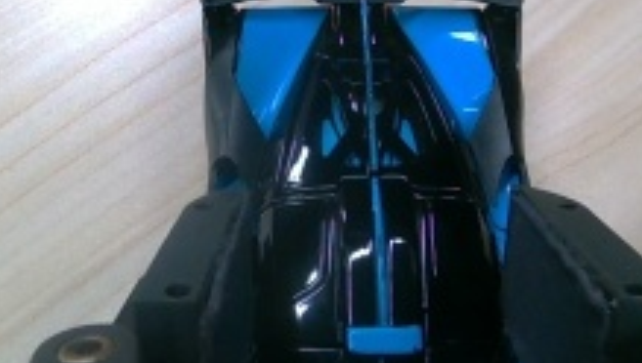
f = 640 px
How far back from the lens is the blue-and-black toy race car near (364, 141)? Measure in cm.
10.3 centimetres.

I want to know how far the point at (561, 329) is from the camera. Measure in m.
0.076 metres.

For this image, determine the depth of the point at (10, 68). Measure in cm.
16.9 centimetres.

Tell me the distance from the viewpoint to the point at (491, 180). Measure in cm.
10.4 centimetres.

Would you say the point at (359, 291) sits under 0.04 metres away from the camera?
No.

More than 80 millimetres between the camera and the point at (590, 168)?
Yes.

